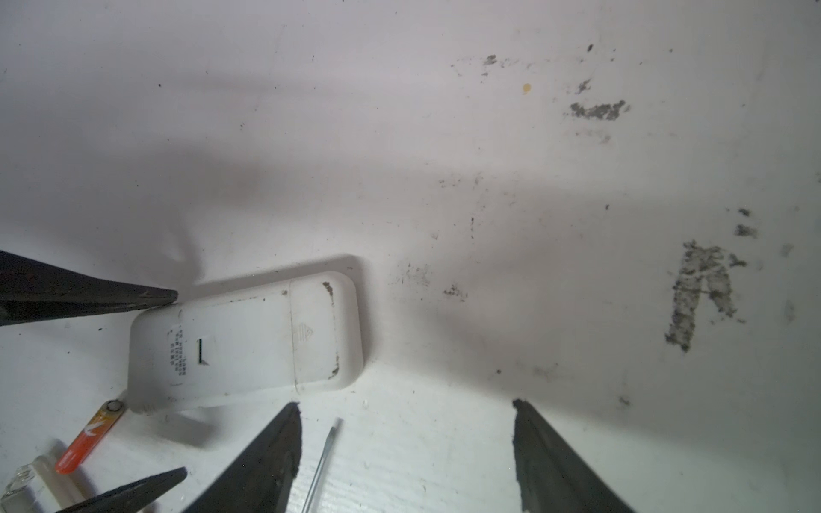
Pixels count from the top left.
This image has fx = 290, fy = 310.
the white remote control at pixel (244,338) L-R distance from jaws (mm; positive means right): -82
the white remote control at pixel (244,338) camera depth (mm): 147
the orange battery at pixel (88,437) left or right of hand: left
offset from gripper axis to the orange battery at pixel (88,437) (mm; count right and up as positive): [-183, -76]
